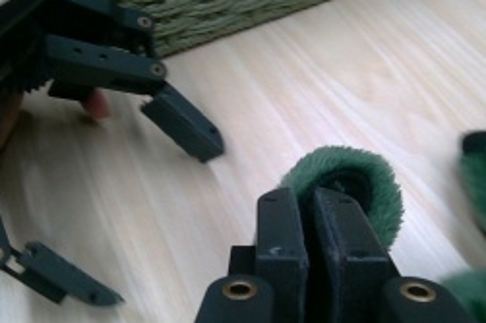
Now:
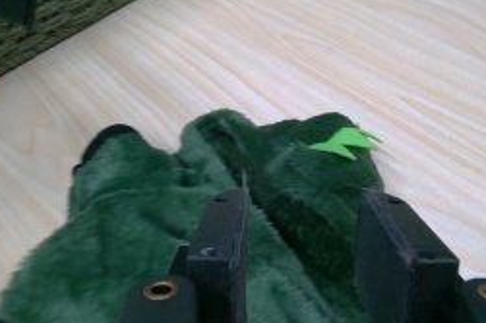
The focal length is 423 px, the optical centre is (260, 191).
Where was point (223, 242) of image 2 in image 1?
on the gripper
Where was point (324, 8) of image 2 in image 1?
out of view
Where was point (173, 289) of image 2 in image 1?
on the gripper
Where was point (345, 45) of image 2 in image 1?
out of view
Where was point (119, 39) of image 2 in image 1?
out of view
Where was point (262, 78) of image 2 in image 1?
out of view
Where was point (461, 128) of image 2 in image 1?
out of view
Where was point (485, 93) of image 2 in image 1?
out of view
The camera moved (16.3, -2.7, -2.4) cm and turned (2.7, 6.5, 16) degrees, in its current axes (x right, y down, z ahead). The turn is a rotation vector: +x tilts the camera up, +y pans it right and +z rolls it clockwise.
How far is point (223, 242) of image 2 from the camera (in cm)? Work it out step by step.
In image 1: it moves with the camera, so can't triangulate
Depth by eye ~ 7.5 cm
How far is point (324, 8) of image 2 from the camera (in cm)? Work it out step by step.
In image 1: out of view, so can't triangulate
Depth by eye ~ 31.6 cm
